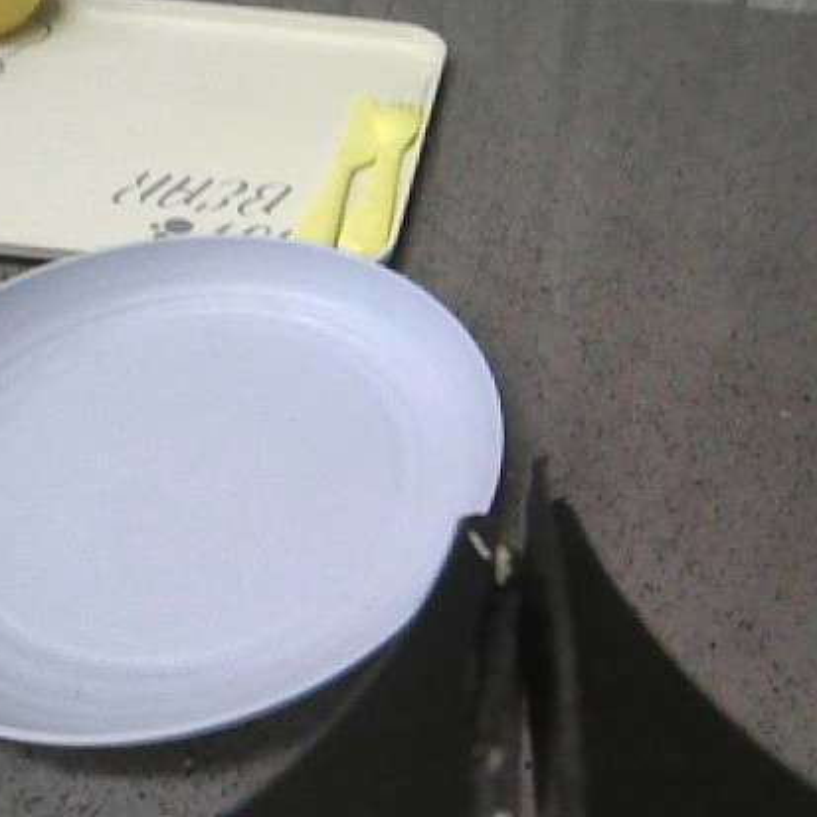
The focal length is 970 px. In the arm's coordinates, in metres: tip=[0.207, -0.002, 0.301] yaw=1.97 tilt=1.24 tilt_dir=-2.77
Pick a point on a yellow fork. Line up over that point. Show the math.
Yellow fork: at (388, 151)
Spot straight below the gripper: below the image
Gap right in the image ~ -0.056 m
Gap up in the image ~ 0.392 m
Image right, in the arm's axes = (cos(yaw), sin(yaw)) = (cos(1.97), sin(1.97)) = (-0.389, 0.921)
Image up, in the arm's axes = (-sin(yaw), cos(yaw)) = (-0.921, -0.389)
Move = gap right * image right + gap up * image up = -0.056 * (-0.389, 0.921) + 0.392 * (-0.921, -0.389) = (-0.339, -0.204) m
Goal = tip + move = (0.207, -0.002) + (-0.339, -0.204) = (-0.132, -0.206) m
Length of the move = sqrt((-0.339)**2 + (-0.204)**2) = 0.396 m
Already lined up (within 0.02 m)? 0.396 >= 0.02, so no
